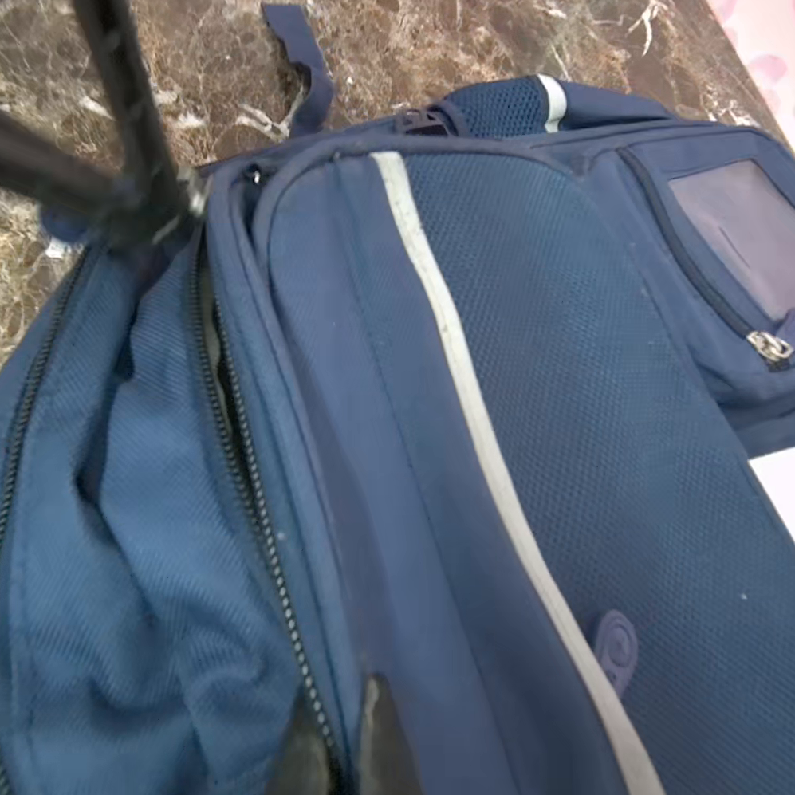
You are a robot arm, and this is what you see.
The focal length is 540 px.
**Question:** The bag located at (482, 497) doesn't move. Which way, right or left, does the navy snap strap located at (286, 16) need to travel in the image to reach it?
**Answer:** right

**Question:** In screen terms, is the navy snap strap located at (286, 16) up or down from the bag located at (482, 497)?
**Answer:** up

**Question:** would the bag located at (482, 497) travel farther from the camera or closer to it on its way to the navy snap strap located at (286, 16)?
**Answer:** farther

